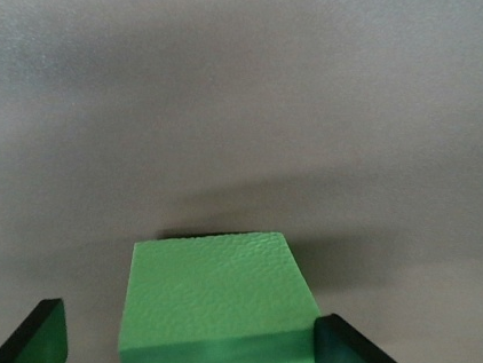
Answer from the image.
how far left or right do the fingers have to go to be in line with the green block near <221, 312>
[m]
Right 0.009m
